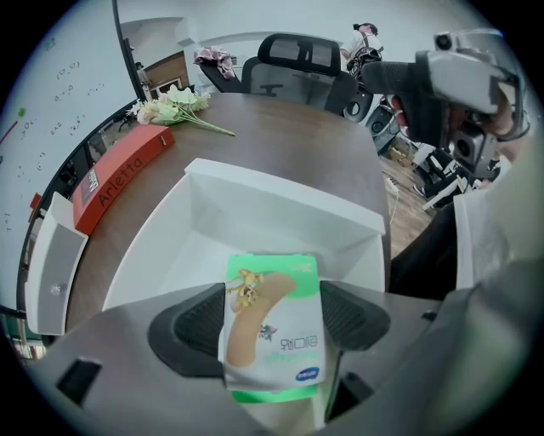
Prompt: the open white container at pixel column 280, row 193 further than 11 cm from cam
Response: No.

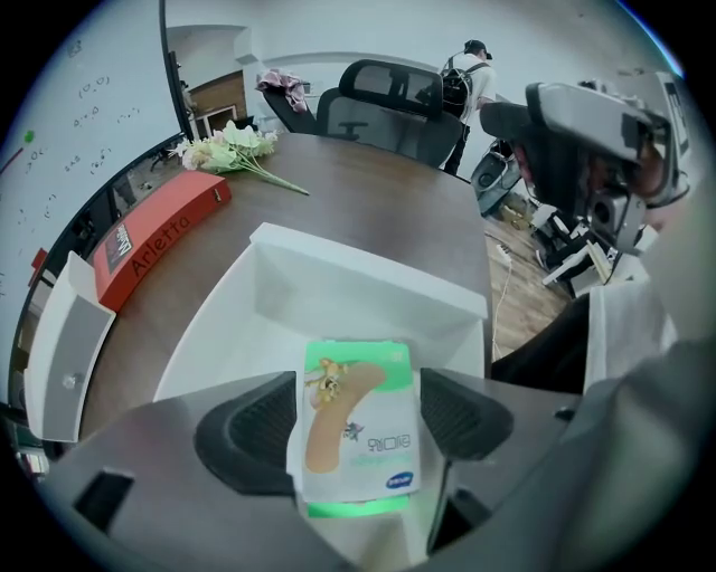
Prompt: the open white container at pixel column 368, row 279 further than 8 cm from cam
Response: Yes.

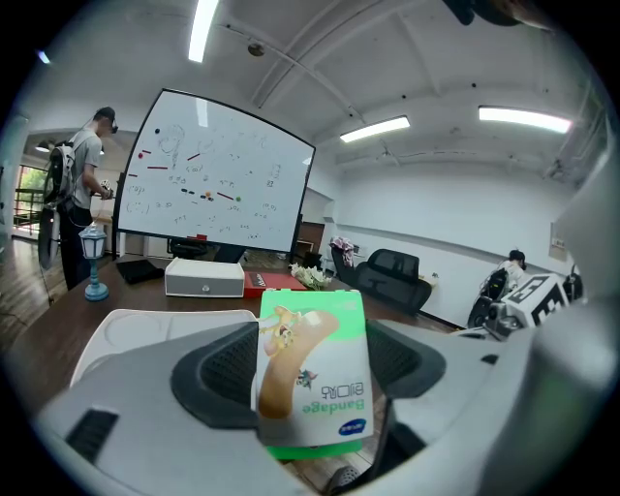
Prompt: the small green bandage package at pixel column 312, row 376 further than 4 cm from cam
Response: Yes.

